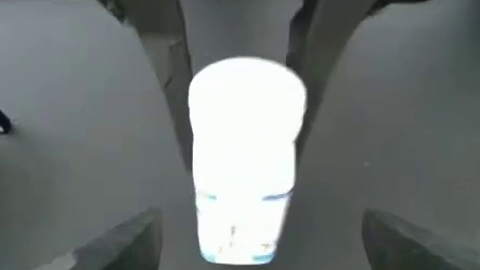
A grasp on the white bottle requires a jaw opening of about 3.4cm.
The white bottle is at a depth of 12.0cm.
